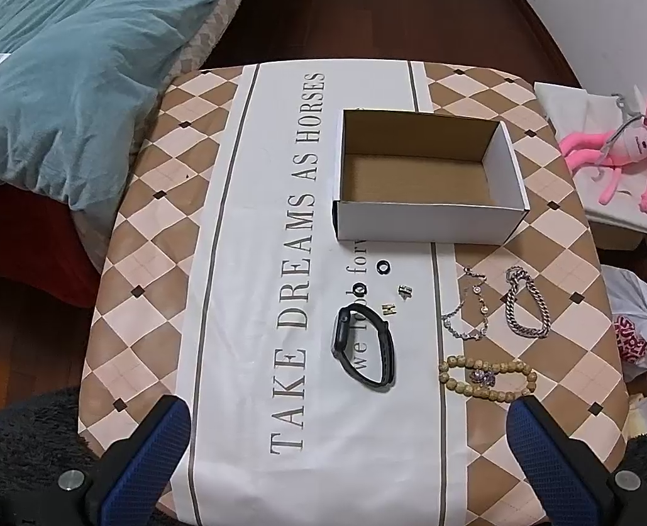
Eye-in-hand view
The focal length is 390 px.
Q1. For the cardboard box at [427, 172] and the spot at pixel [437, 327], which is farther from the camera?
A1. cardboard box at [427, 172]

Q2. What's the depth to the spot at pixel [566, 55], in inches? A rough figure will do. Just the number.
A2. 42

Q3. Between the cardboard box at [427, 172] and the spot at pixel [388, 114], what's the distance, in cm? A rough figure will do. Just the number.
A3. 8

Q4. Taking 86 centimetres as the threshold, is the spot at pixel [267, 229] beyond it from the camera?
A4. no

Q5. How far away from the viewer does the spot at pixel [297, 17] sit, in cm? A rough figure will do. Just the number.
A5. 133

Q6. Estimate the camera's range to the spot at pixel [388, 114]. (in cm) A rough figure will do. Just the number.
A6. 37

